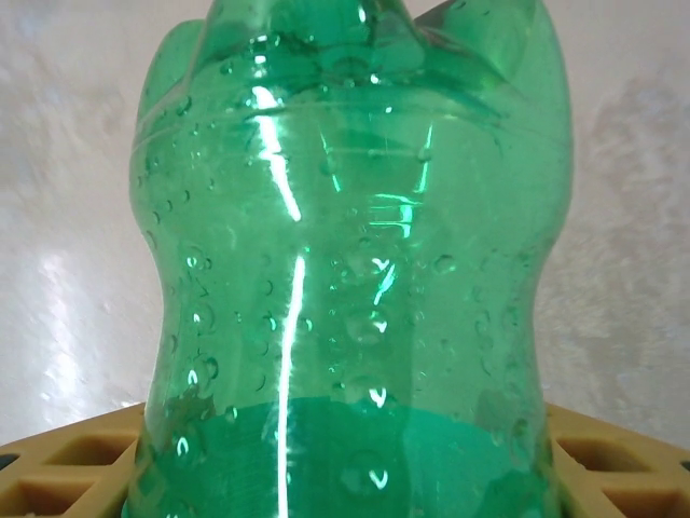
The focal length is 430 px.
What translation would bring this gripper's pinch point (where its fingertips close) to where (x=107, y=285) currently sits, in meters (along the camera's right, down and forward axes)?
(-0.117, -0.020, 0.115)

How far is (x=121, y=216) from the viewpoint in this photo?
219 mm

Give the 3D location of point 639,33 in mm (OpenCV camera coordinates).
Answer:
(187, -140, 265)

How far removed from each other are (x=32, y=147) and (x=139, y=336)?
12.1 centimetres

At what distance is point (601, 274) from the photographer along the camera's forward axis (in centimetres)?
22.3

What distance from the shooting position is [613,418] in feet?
0.669

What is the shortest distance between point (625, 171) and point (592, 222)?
0.131 feet

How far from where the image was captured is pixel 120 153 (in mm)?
227

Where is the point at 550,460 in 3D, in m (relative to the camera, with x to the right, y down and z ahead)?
(0.031, 0.030, 0.063)

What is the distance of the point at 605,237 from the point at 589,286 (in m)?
0.030

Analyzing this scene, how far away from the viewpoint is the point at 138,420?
75mm

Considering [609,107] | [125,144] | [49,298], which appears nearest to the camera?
[49,298]

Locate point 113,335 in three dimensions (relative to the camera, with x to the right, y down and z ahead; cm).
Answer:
(-11.0, 3.8, 20.3)

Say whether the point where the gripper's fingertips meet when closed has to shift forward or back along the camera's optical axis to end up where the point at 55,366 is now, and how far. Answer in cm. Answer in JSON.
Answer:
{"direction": "forward", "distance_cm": 10.5}

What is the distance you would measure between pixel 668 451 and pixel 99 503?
8.2 cm

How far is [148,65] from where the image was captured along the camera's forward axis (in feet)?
0.796

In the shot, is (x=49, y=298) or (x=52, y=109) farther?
(x=52, y=109)

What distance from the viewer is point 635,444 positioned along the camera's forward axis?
0.220 feet

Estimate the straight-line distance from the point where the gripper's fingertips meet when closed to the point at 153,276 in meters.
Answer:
0.153

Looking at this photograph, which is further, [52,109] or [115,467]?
[52,109]

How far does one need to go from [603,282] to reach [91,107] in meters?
0.293

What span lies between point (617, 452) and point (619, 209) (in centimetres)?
20.5

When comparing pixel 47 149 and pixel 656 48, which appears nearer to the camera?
pixel 47 149

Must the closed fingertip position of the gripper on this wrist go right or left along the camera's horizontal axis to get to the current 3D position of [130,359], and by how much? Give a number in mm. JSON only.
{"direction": "left", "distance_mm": 101}

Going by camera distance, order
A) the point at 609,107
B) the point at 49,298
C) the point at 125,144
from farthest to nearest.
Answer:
the point at 609,107 > the point at 125,144 > the point at 49,298

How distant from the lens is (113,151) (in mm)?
228

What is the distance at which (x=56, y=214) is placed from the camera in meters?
0.218
